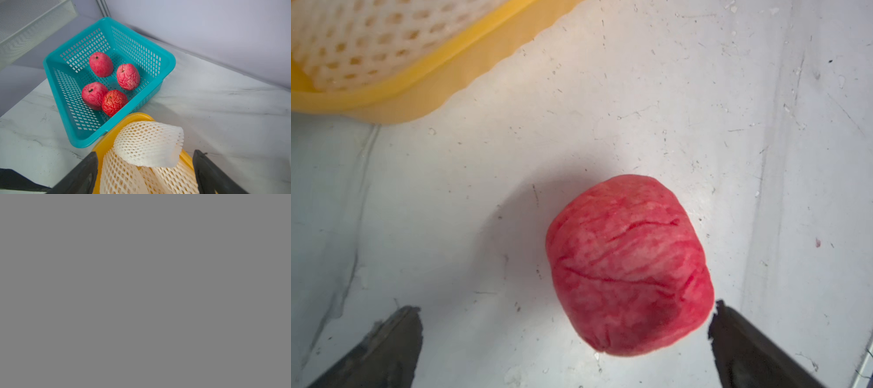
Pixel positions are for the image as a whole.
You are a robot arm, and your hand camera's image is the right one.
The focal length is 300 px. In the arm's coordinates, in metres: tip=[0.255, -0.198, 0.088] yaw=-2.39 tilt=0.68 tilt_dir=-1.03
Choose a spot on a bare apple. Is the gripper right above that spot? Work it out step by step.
Bare apple: at (629, 266)
Where the gripper would land: (562, 304)
Gap right in the image ≈ 0.024 m
Gap up in the image ≈ 0.015 m
Image right, in the arm's axes = (cos(yaw), sin(yaw)) = (cos(-2.39), sin(-2.39)) = (-0.731, -0.683)
Image up, in the arm's axes = (-sin(yaw), cos(yaw)) = (0.683, -0.731)
Move = gap right · image right + gap up · image up = 0.024 · (-0.731, -0.683) + 0.015 · (0.683, -0.731) = (-0.007, -0.027) m
Target = tip + move = (0.255, -0.198) + (-0.007, -0.027) = (0.248, -0.225) m
Distance to move = √((-0.007)² + (-0.027)²) = 0.028 m
Lined up (within 0.02 m)? 0.028 ≥ 0.02, so no
